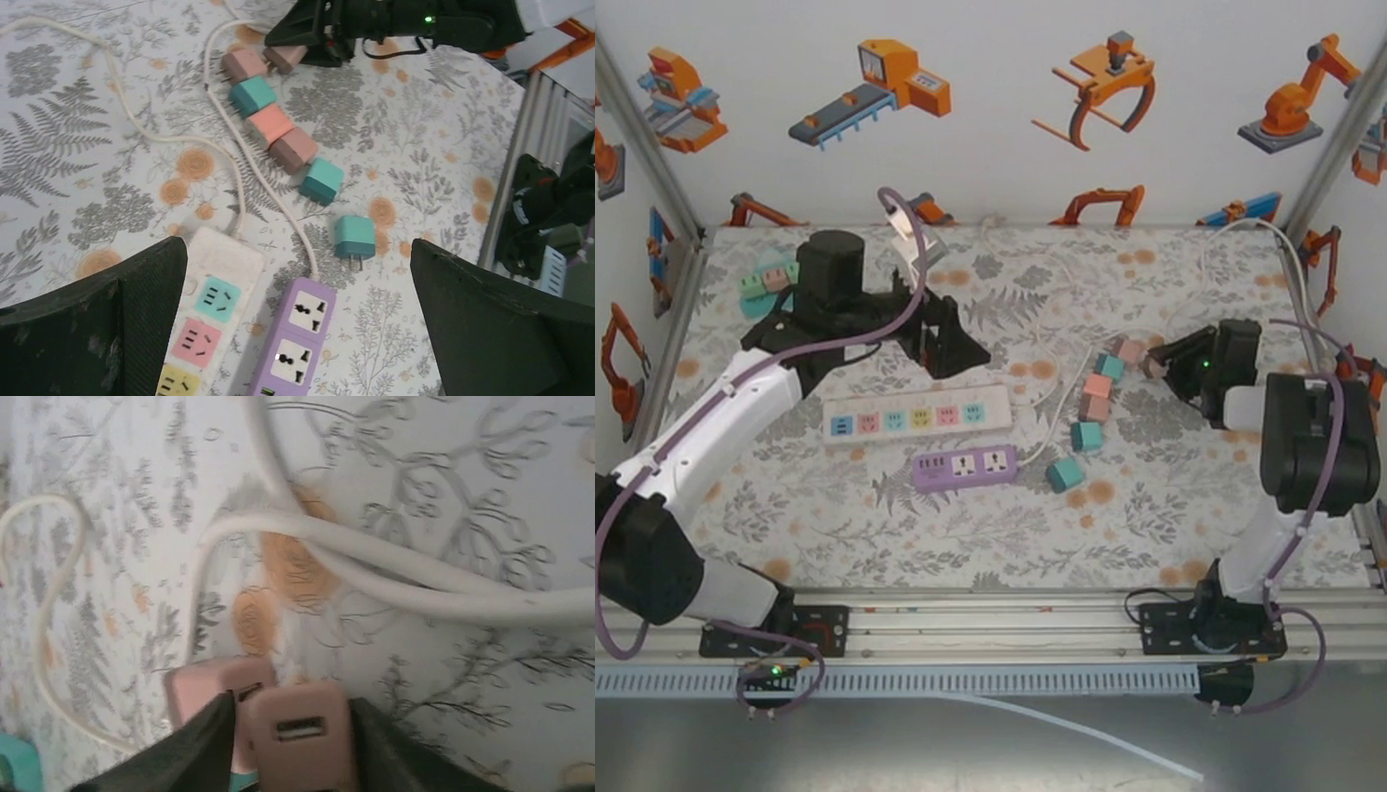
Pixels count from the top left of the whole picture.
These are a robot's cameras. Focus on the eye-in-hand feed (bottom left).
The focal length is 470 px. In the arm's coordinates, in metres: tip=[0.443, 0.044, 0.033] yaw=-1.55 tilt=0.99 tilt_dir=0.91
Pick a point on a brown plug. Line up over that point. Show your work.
Brown plug: at (302, 762)
Where the gripper would land: (331, 694)
Error right in the image ≈ 0.023 m (measured parallel to the ground, though from here the point appears left of the landing spot)
Error up in the image ≈ -0.003 m
Image right, in the arm's axes = (cos(yaw), sin(yaw)) = (cos(-1.55), sin(-1.55)) = (0.021, -1.000)
Image up, in the arm's axes = (-sin(yaw), cos(yaw)) = (1.000, 0.021)
Move = error right × image right + error up × image up = 0.023 × (0.021, -1.000) + (-0.003) × (1.000, 0.021) = (-0.003, -0.023) m
New position = tip + move = (0.443, 0.044) + (-0.003, -0.023) = (0.440, 0.021) m
Distance to move = √((-0.003)² + (-0.023)²) = 0.023 m
Lined up before moving (within 0.02 m)? 0.023 ≥ 0.02, so no
